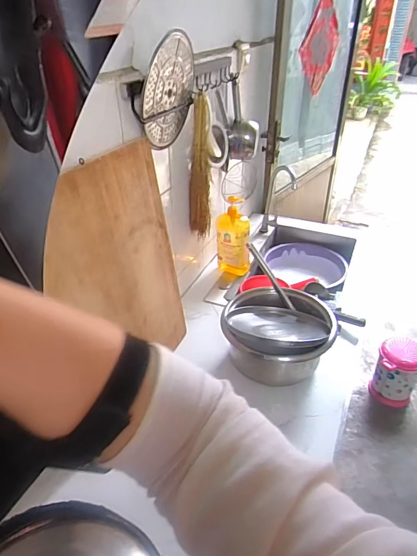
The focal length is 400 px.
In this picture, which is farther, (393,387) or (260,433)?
(393,387)

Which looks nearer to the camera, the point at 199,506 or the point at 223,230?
the point at 199,506

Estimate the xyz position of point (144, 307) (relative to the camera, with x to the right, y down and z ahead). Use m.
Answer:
(-0.156, 0.072, 0.983)

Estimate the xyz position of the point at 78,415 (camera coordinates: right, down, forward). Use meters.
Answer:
(-0.074, 0.078, 0.228)

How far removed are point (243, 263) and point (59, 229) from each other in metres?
0.876

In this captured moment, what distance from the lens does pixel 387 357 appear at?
206.8 cm

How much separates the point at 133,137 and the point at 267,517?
2.812 feet

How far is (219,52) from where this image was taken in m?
1.332

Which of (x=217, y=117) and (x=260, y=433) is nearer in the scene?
(x=260, y=433)

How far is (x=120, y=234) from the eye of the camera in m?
0.882

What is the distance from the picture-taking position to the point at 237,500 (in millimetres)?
212

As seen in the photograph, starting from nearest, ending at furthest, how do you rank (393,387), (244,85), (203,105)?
(203,105), (244,85), (393,387)

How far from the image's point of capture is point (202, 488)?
224mm

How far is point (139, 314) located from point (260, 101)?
1.287 meters

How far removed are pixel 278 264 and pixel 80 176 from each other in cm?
137.9

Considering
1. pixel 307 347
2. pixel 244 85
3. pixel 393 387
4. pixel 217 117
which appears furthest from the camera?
pixel 393 387

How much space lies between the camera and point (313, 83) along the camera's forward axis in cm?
207.9

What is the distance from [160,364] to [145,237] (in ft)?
2.467

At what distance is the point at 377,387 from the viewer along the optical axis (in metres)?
2.145

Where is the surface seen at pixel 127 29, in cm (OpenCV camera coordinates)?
(-17.1, -53.0, 87.7)

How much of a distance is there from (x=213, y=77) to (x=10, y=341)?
1218 mm

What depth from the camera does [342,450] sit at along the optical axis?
183.4cm

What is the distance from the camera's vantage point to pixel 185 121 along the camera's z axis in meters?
1.145
